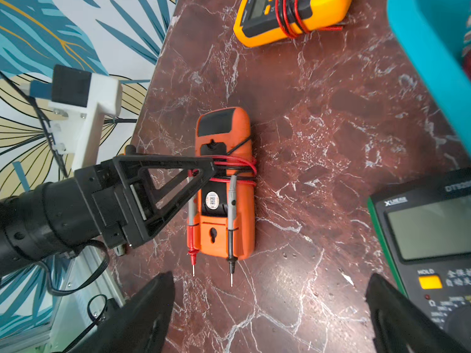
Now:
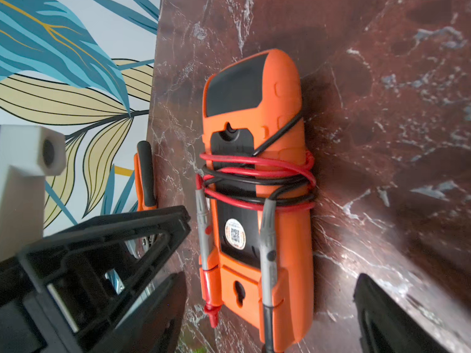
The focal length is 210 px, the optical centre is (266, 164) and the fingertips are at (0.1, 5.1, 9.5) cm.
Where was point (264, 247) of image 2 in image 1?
[230, 198]
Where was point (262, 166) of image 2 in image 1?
[230, 160]
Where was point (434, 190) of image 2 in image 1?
[311, 183]
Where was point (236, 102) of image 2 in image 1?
[218, 129]
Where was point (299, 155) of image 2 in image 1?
[248, 157]
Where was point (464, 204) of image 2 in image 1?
[320, 188]
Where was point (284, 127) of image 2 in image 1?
[241, 142]
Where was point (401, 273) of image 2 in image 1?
[298, 222]
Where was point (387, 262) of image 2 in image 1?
[293, 217]
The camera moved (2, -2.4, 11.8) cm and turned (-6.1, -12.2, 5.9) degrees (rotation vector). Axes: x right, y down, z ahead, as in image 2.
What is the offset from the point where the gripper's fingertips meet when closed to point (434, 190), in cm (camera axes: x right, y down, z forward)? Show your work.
Same point in image 1: (311, 183)
Lens distortion: small
Corrected for the turn = (311, 183) rotated by (6.1, 12.2, -5.9) degrees = (361, 154)
Shift in x = 361 - 434 = -73 px
Pixels from centre = 361 - 266 = 95 px
Depth = (focal length * move right - pixels from centre * move ahead) / shift = (210 * 2 - 95 * 11.8) / (-73) = (420 - 1121) / (-73) = -701 / (-73) = 9.6 cm
Right of the camera = (x - centre x) * depth / focal length = (434 - 266) * 9.6 / 210 = 7.7 cm
Down from the camera = (y - centre y) * depth / focal length = (190 - 164) * 9.6 / 210 = 1.2 cm
Offset = (right, down, depth) - fingertips = (7.7, 1.2, 9.6) - (0.1, 5.1, 9.5) = (7.6, -3.9, 0.1) cm
Between the fingers? no
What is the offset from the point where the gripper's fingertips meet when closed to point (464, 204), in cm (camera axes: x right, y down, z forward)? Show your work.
Same point in image 1: (320, 188)
Lens distortion: small
Corrected for the turn = (320, 188) rotated by (6.1, 12.2, -5.9) degrees = (372, 158)
Shift in x = 372 - 464 = -92 px
Pixels from centre = 372 - 266 = 106 px
Depth = (focal length * move right - pixels from centre * move ahead) / shift = (210 * 2 - 106 * 11.8) / (-92) = (420 - 1250.8) / (-92) = -830.8 / (-92) = 9.0 cm
Right of the camera = (x - centre x) * depth / focal length = (464 - 266) * 9.0 / 210 = 8.5 cm
Down from the camera = (y - centre y) * depth / focal length = (204 - 164) * 9.0 / 210 = 1.7 cm
Offset = (right, down, depth) - fingertips = (8.5, 1.7, 9.0) - (0.1, 5.1, 9.5) = (8.4, -3.4, -0.5) cm
Between the fingers? no
